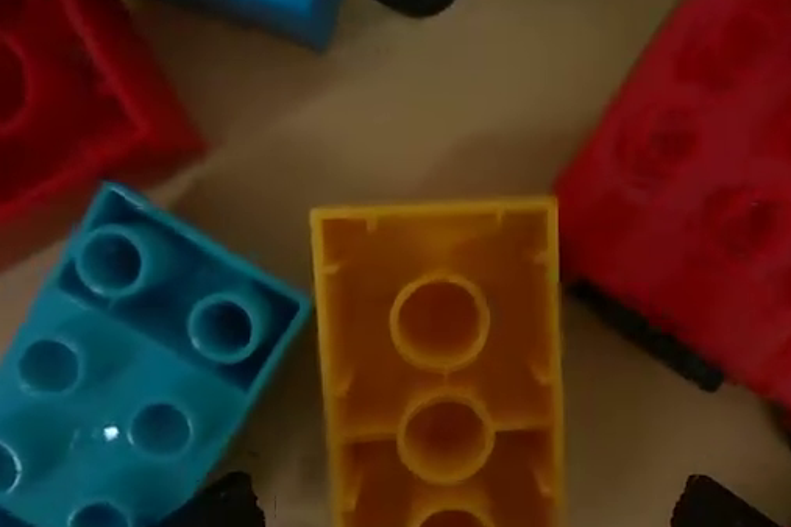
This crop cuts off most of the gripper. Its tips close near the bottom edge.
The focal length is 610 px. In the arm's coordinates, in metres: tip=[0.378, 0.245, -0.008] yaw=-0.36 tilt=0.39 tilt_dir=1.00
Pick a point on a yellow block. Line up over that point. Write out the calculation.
Yellow block: pixel (440, 306)
Where the gripper would land: (465, 509)
Gap right in the image ~ -0.003 m
Gap up in the image ~ 0.032 m
Image right, in the arm's axes = (cos(yaw), sin(yaw)) = (cos(-0.36), sin(-0.36)) = (0.936, -0.352)
Image up, in the arm's axes = (-sin(yaw), cos(yaw)) = (0.352, 0.936)
Move = gap right * image right + gap up * image up = -0.003 * (0.936, -0.352) + 0.032 * (0.352, 0.936) = (0.008, 0.031) m
Goal = tip + move = (0.378, 0.245) + (0.008, 0.031) = (0.386, 0.276) m
Distance to move = sqrt(0.008**2 + 0.031**2) = 0.032 m
Already lined up (within 0.02 m)? 0.032 >= 0.02, so no
